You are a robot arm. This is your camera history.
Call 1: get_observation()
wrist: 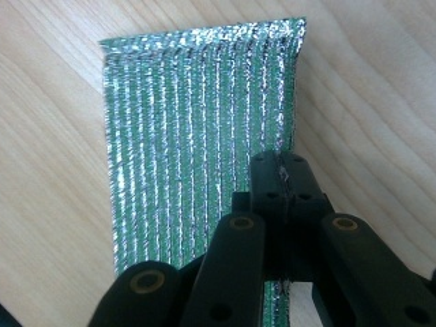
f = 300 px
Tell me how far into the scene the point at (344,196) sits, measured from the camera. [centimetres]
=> About 13.1 cm.
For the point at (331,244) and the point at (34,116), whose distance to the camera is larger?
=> The point at (34,116).
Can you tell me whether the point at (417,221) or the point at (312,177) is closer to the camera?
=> The point at (312,177).
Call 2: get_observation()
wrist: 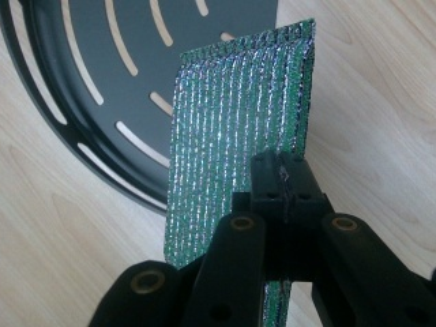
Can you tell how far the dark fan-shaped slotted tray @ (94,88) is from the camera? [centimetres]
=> About 27.3 cm.
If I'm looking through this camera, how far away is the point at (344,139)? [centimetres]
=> About 24.4 cm.
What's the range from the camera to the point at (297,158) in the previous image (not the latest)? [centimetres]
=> About 10.2 cm.
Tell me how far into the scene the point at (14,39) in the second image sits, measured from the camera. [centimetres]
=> About 24.9 cm.
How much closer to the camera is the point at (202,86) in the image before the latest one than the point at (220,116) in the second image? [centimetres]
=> 4.0 cm.
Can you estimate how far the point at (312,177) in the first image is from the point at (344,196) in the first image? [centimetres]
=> About 5.5 cm.
